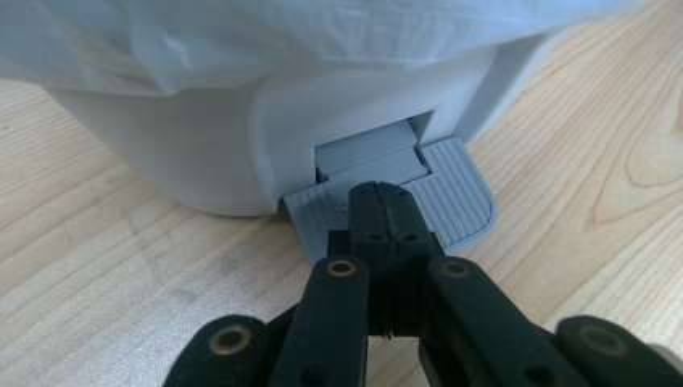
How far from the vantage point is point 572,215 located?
12.9cm

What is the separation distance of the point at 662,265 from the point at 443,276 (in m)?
0.108

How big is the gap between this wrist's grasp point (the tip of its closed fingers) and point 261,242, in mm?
38

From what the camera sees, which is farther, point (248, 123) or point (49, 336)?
point (49, 336)

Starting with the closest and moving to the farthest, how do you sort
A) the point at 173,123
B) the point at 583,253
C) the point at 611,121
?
1. the point at 173,123
2. the point at 583,253
3. the point at 611,121

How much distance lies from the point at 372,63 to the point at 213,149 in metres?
0.045

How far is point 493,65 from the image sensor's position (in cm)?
9.6

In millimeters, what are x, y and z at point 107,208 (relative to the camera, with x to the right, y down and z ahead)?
(-82, 5, 121)

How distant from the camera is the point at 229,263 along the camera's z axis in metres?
0.115

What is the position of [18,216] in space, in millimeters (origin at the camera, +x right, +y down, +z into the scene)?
(-110, 8, 118)

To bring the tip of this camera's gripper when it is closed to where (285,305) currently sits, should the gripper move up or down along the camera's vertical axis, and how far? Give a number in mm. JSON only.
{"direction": "down", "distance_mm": 28}

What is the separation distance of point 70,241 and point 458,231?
0.409 ft

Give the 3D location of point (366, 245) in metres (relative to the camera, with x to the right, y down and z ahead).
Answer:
(0.005, 0.011, 0.077)

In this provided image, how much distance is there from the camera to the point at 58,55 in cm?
3.9

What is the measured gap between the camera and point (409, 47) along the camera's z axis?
0.047m

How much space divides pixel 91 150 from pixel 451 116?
0.132 meters

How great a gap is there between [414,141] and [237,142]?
0.191 ft

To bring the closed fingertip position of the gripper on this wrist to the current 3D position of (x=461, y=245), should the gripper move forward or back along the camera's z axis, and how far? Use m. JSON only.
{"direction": "back", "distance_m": 0.017}

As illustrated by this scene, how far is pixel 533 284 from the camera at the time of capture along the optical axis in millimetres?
117

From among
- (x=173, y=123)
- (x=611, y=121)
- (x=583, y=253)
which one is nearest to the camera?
(x=173, y=123)

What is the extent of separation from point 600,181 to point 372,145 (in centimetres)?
9.6

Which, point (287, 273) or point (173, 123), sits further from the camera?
point (287, 273)

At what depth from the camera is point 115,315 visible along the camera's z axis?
106 mm

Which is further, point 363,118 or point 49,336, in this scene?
point 49,336

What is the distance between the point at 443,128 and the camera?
0.107 metres

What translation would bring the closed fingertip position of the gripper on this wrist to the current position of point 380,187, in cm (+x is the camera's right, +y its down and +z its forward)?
(0.1, -0.9, -1.6)

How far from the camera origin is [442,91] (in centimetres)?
9.9
